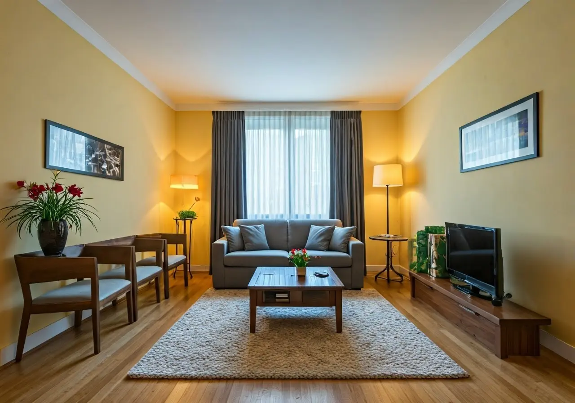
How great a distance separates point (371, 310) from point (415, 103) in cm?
313

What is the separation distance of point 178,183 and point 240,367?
10.9 ft

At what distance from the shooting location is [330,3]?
2588 millimetres

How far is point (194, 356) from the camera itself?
7.16 ft

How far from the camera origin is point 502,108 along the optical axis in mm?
2672

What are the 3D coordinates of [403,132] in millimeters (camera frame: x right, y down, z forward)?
(1926, -1144, 4957)

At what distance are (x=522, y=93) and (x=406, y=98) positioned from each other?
2.44m

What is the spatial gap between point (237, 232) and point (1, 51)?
118 inches

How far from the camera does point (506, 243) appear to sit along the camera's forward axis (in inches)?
105

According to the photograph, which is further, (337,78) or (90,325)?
(337,78)

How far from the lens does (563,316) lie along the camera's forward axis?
2.15 m

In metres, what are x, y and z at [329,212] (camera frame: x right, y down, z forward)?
(0.70, 0.19, 5.05)

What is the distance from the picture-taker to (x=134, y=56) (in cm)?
352

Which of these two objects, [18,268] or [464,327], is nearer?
[18,268]

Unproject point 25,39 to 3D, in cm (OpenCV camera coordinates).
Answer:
(-200, -124, 229)

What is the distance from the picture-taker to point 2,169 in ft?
6.95

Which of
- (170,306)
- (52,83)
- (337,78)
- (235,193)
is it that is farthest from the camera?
(235,193)

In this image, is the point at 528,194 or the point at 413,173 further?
the point at 413,173

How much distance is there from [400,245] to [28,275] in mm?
4693

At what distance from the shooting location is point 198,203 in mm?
5125

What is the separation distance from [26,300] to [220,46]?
9.48 feet

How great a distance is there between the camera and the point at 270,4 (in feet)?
8.52

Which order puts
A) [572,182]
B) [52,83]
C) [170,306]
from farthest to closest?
1. [170,306]
2. [52,83]
3. [572,182]
